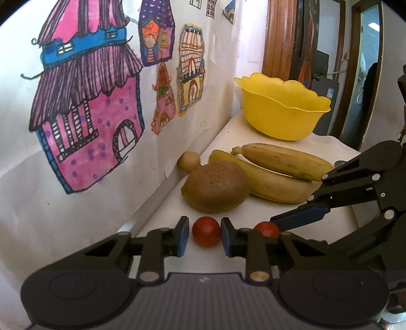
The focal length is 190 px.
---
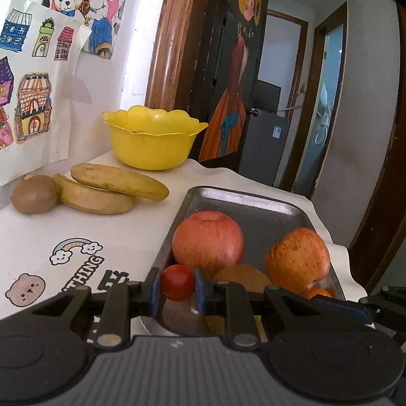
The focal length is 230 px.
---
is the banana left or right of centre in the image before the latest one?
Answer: right
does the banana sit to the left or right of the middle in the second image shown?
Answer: left
